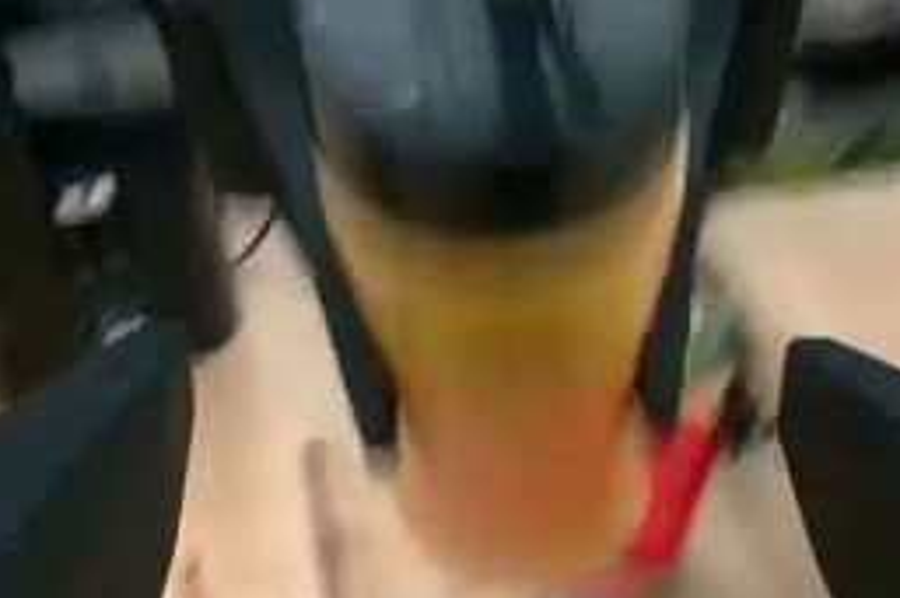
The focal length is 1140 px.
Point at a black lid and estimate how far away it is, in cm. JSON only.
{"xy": [495, 19], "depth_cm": 11.9}
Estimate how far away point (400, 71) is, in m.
0.117
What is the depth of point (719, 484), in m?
0.480
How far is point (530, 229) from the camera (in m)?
0.115
